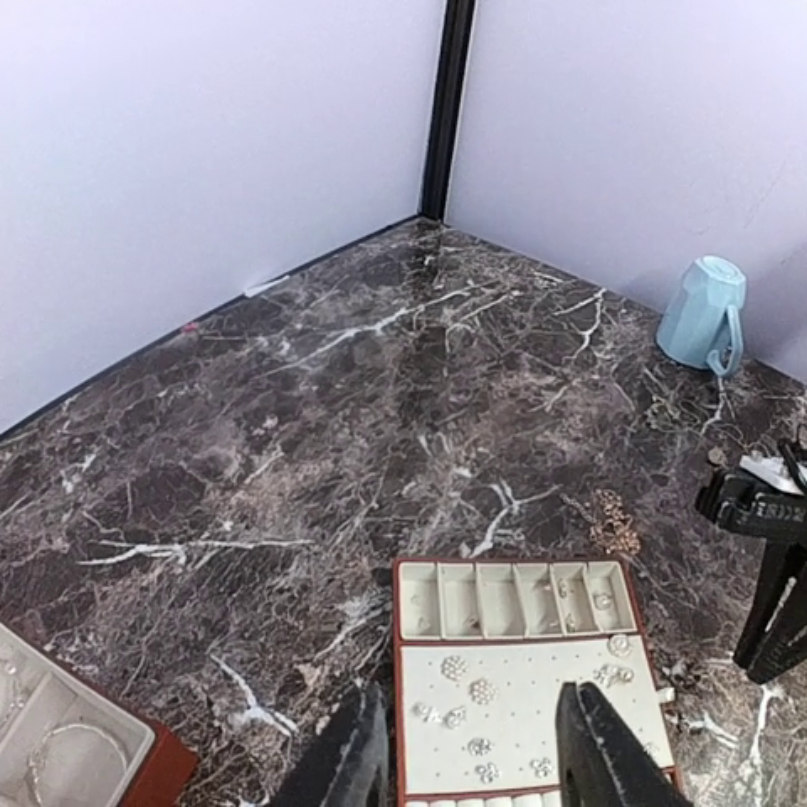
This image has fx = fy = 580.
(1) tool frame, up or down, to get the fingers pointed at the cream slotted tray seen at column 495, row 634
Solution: Shift down.
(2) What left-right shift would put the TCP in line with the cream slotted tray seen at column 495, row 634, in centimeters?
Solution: Looks like 1.7 centimeters to the right.
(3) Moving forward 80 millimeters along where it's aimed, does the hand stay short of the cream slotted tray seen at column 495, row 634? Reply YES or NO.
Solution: YES
